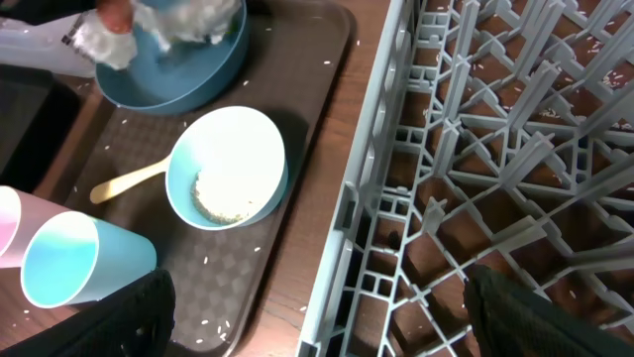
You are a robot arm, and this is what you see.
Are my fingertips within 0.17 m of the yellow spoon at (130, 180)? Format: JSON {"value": false}
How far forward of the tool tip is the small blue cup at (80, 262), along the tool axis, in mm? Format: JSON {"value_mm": 178}
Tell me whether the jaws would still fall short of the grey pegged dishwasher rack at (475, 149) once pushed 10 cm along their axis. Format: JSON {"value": true}
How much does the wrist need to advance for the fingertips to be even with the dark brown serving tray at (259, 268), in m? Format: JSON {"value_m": 0.164}
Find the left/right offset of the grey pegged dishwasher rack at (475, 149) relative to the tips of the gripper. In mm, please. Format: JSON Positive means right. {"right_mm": 138}
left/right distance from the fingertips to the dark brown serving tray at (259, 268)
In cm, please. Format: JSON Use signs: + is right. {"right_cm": -5.2}
